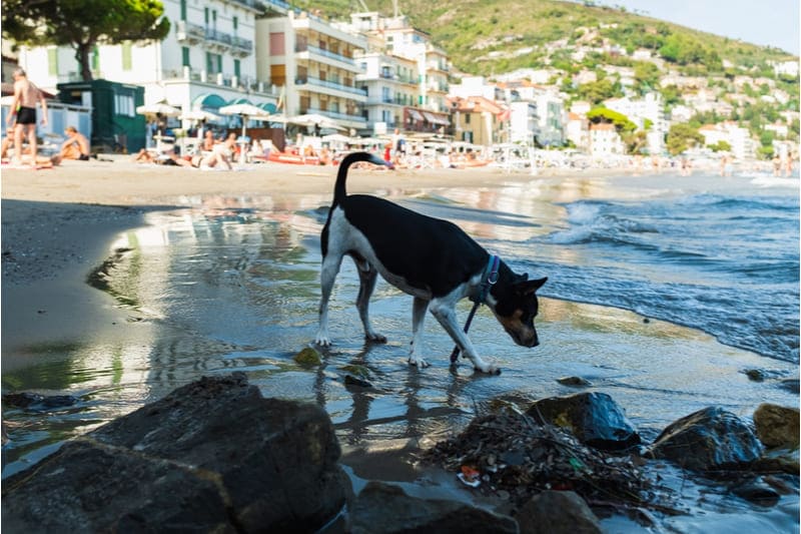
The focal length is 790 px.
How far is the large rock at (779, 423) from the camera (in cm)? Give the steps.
Endpoints: (753, 424), (800, 424)
Real size: about 21.3 cm
Size in pixels = 800 - 753 = 47 px
Depth = focal length * real size / size in pixels = 790 * 21.3 / 47 = 358.0 cm
